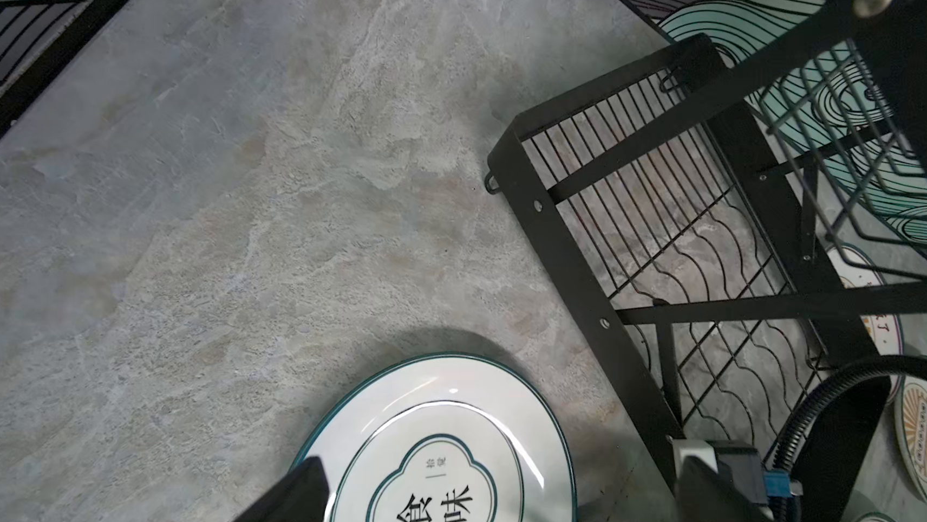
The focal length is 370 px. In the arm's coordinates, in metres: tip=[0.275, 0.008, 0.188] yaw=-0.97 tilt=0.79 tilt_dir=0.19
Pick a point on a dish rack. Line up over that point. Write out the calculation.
Dish rack: at (684, 178)
Going straight down, the gripper lands at: (401, 404)
Offset right in the picture ≈ 0.298 m
Offset up in the picture ≈ 0.214 m
Picture right, in the arm's axes = (cos(yaw), sin(yaw)) = (cos(-0.97), sin(-0.97)) = (0.565, -0.825)
Picture up, in the arm's axes = (-sin(yaw), cos(yaw)) = (0.825, 0.565)
Move = offset right · picture right + offset up · picture up = 0.298 · (0.565, -0.825) + 0.214 · (0.825, 0.565) = (0.345, -0.125) m
Target = tip + move = (0.275, 0.008) + (0.345, -0.125) = (0.620, -0.117) m
Length of the move = √(0.345² + (-0.125)²) = 0.367 m
Lined up before the move (within 0.02 m)? 0.367 ≥ 0.02, so no
